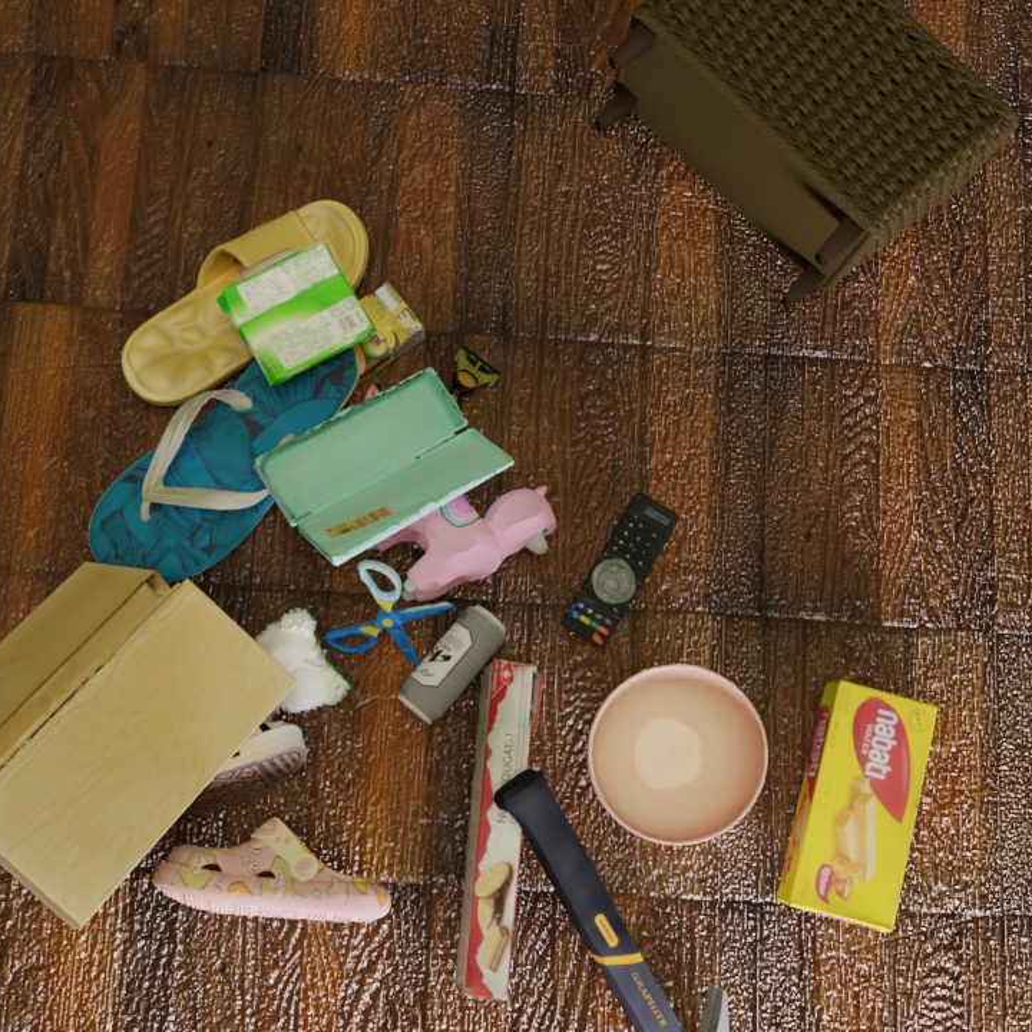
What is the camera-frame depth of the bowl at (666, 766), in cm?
112.9
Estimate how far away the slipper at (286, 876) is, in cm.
109.2
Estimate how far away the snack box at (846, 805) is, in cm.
114.5
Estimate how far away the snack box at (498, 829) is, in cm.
111.1
